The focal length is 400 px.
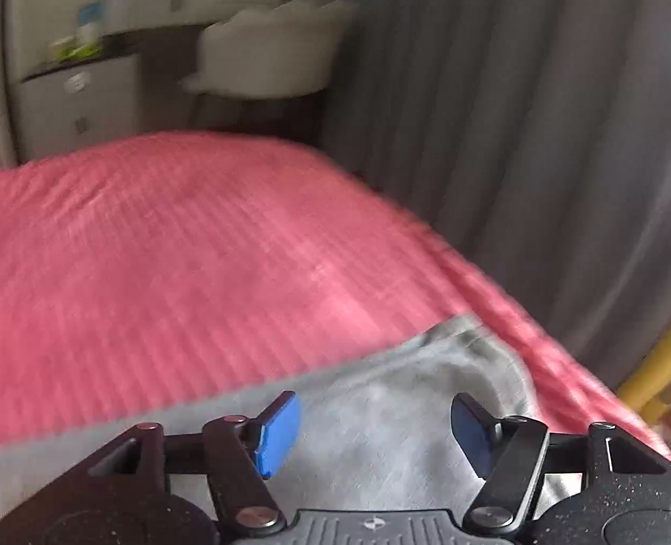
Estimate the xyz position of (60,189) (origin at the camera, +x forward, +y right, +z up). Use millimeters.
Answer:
(320, -275, 88)

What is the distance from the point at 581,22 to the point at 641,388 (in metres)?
0.813

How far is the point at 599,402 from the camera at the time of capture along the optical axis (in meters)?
0.224

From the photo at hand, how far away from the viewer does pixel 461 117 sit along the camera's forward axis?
95.6 centimetres

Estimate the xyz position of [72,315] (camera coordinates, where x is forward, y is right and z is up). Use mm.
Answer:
(205, -162, -22)

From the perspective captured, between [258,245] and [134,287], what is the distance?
93 millimetres

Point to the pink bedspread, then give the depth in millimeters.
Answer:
(155, 265), 249 millimeters

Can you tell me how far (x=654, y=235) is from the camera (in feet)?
1.928

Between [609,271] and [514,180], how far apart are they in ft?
1.014

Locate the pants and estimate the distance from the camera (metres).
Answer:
[396, 400], 0.193 metres

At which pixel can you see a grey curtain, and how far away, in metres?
[555,133], 0.724 metres

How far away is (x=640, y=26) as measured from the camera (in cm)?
47.3

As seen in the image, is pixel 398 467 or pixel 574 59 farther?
pixel 574 59

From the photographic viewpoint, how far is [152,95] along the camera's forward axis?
1.222 m

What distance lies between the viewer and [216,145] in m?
0.429

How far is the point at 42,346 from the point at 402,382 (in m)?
0.210

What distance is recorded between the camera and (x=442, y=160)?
1056mm

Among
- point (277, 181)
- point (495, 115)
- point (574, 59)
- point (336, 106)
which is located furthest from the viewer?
point (336, 106)

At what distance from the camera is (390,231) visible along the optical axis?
0.340 metres

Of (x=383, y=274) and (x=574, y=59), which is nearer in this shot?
(x=383, y=274)
